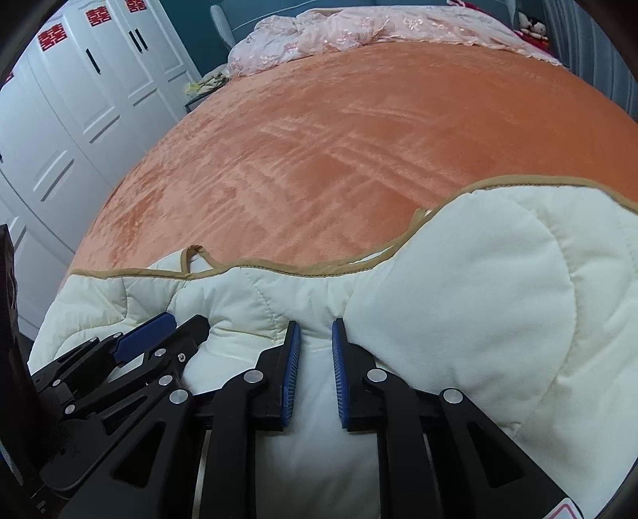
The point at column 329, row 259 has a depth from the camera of 0.146 metres.
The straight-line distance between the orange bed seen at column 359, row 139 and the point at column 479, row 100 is 0.197 metres.
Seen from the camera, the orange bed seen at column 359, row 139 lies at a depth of 0.215 metres.
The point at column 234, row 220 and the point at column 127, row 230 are 0.226 metres apart.
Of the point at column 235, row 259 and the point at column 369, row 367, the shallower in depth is the point at column 369, row 367.
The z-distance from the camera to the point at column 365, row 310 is 0.102 metres.
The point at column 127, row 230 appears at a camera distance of 0.280 metres.
